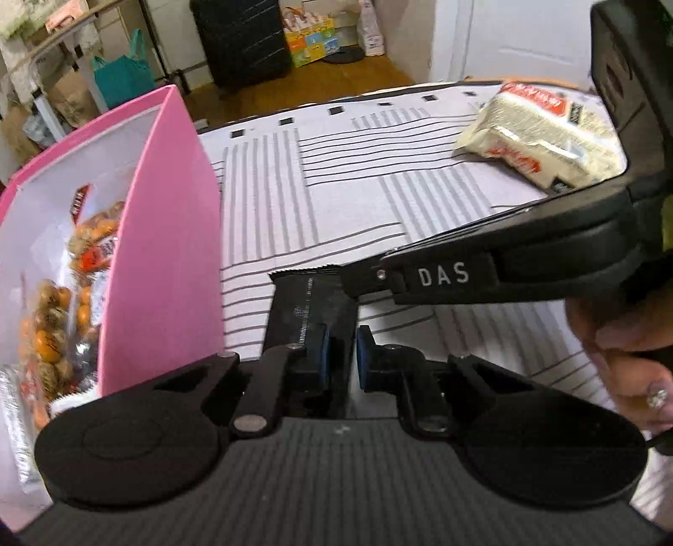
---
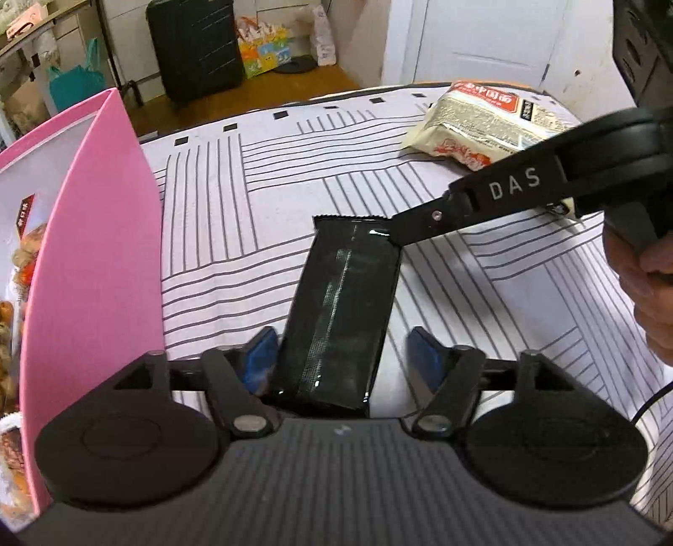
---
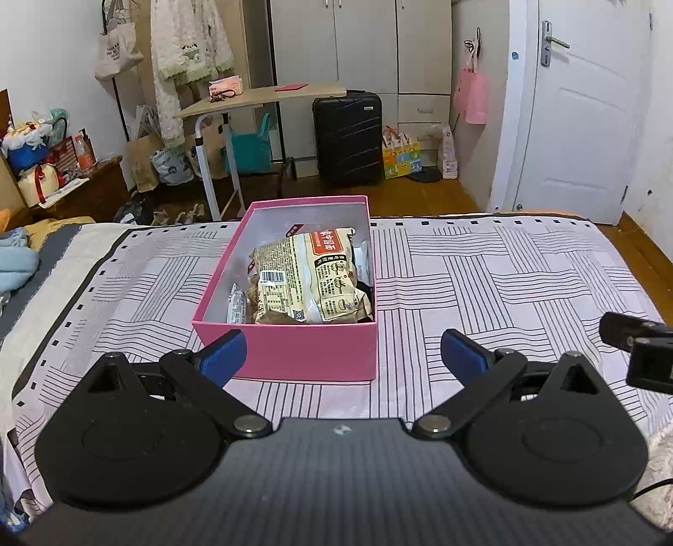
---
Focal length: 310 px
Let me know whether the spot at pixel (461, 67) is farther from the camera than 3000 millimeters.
No

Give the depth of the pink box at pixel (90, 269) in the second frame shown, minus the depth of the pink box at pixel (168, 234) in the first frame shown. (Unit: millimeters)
-38 millimeters

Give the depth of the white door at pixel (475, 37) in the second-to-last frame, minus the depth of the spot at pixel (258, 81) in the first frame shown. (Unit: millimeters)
-260 millimeters

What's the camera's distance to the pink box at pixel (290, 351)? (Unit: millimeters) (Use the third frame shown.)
331 millimeters

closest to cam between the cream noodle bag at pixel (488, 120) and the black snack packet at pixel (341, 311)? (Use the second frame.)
The black snack packet

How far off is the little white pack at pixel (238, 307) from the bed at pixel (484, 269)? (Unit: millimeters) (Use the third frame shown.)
407 millimeters

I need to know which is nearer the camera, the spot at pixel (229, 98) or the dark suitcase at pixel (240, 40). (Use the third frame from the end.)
The dark suitcase at pixel (240, 40)

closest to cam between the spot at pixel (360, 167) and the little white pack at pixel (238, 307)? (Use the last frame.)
The little white pack at pixel (238, 307)

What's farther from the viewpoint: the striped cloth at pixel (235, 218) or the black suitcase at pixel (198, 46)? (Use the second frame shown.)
The black suitcase

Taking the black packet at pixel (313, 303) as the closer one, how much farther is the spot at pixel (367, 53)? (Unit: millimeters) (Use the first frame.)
1164 millimeters

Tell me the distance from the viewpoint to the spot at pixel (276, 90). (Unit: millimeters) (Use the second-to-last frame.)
1210 millimeters

